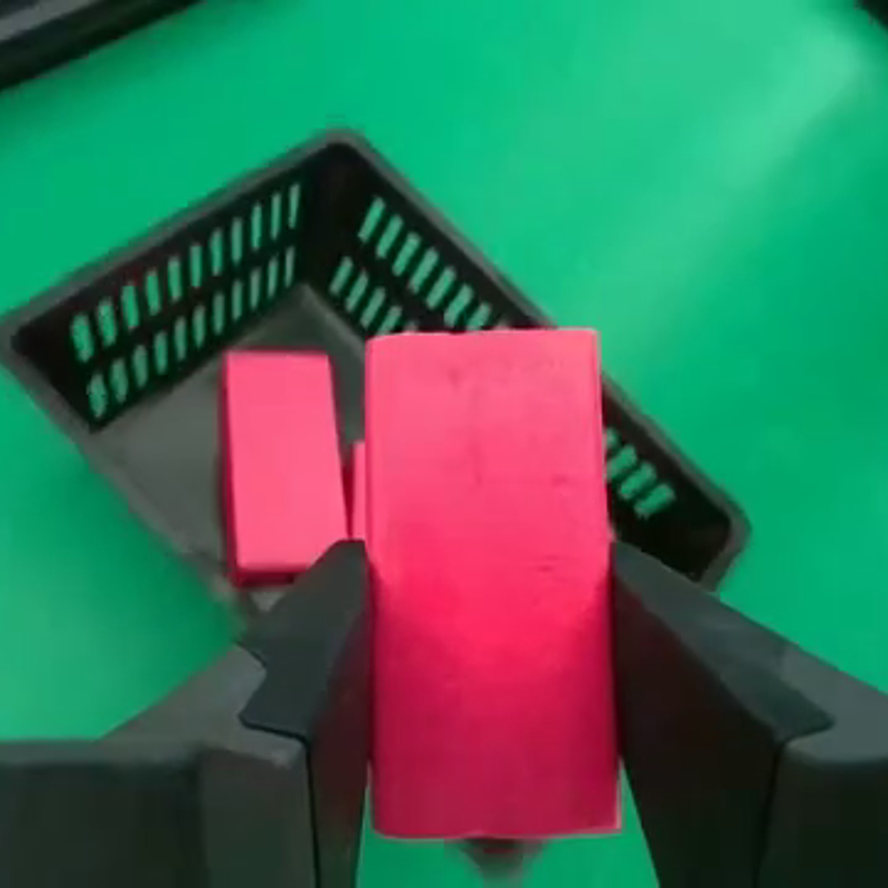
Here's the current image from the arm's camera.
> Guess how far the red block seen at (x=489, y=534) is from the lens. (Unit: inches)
3.8 inches
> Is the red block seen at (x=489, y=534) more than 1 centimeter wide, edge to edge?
Yes
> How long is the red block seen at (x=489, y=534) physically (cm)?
5.9 centimeters
